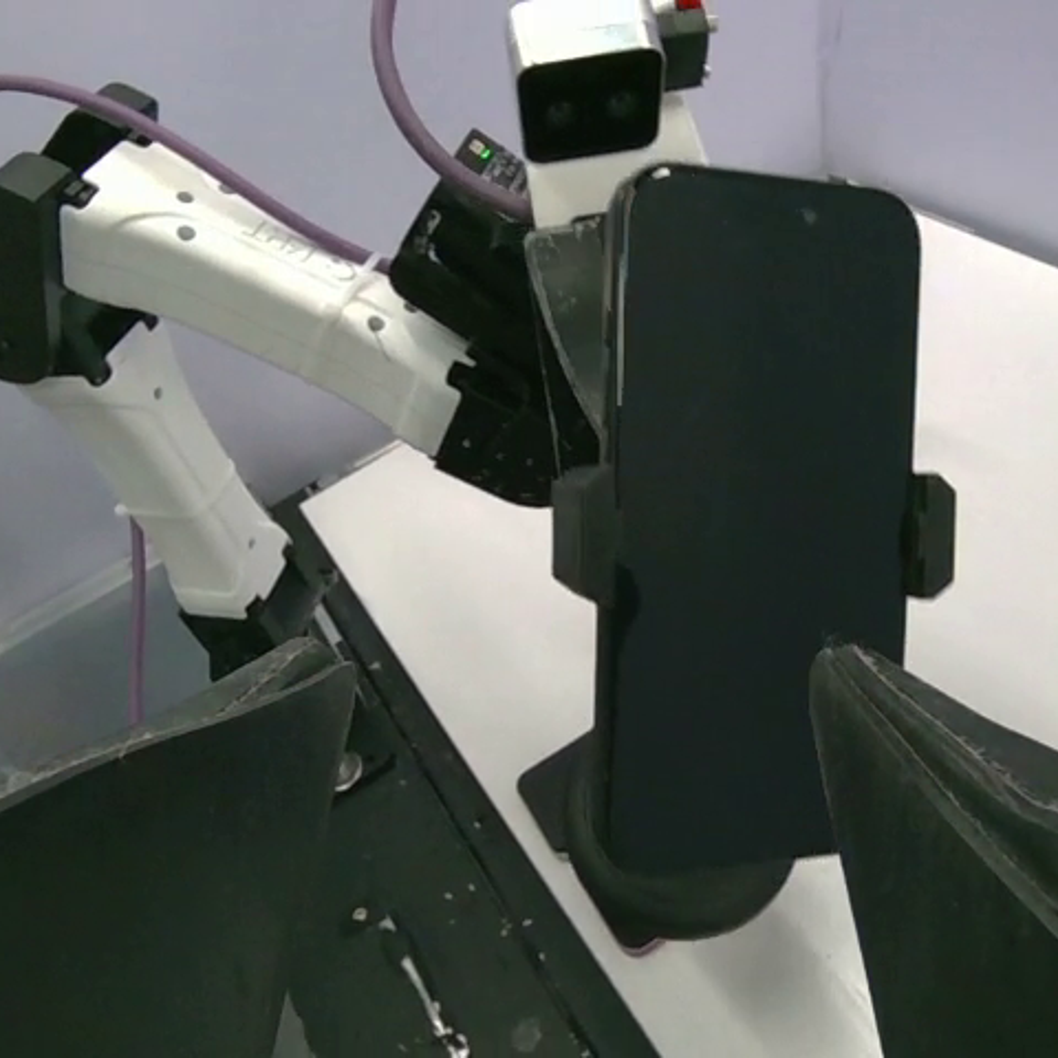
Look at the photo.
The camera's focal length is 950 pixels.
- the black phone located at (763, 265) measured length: 14.4 cm.
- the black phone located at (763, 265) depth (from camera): 19.4 cm.
